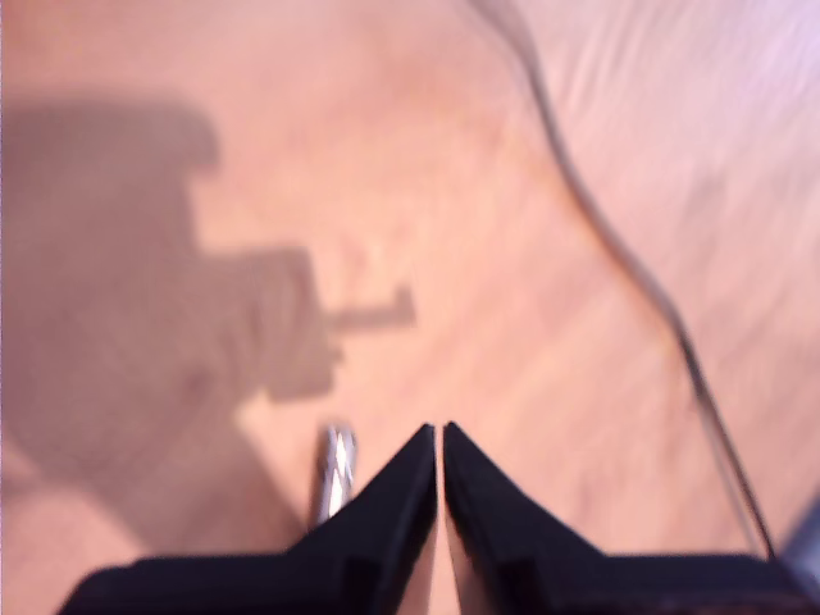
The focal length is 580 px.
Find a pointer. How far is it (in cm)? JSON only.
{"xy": [336, 472], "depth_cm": 27.8}
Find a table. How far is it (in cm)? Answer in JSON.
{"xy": [513, 167], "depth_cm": 31.4}
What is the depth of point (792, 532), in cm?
34.6
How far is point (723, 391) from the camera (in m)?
0.342
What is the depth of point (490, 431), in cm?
30.2
